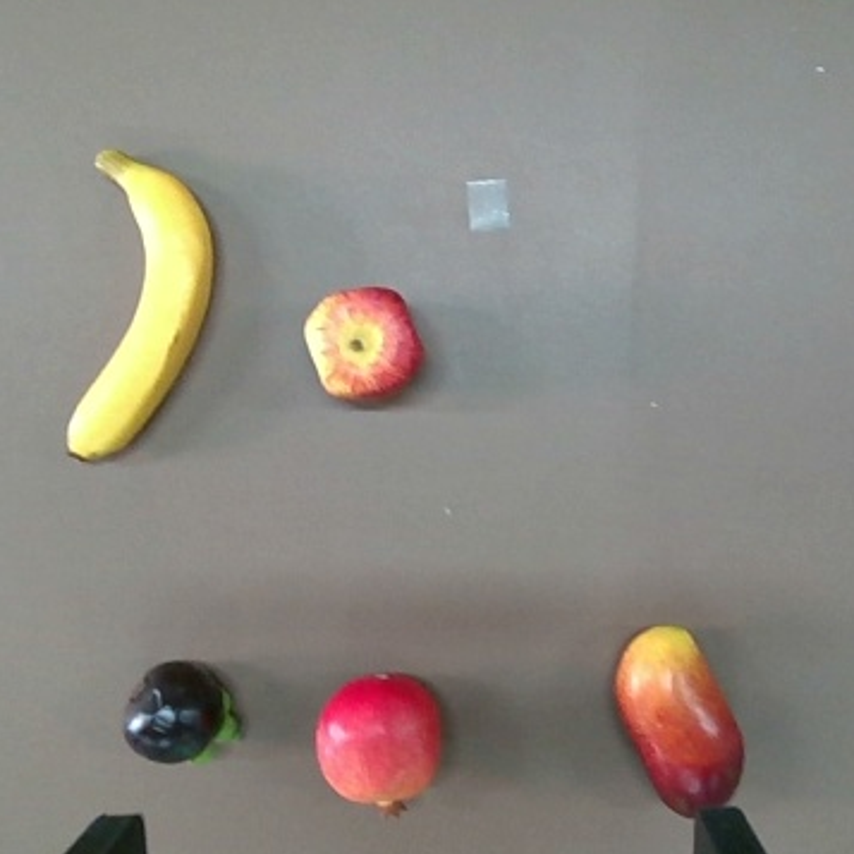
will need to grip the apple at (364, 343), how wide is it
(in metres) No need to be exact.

roughly 0.06 metres

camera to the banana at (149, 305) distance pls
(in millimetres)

roughly 553 millimetres

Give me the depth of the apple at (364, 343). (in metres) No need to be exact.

roughly 0.52 metres

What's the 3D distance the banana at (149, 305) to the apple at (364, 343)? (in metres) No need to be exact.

roughly 0.14 metres

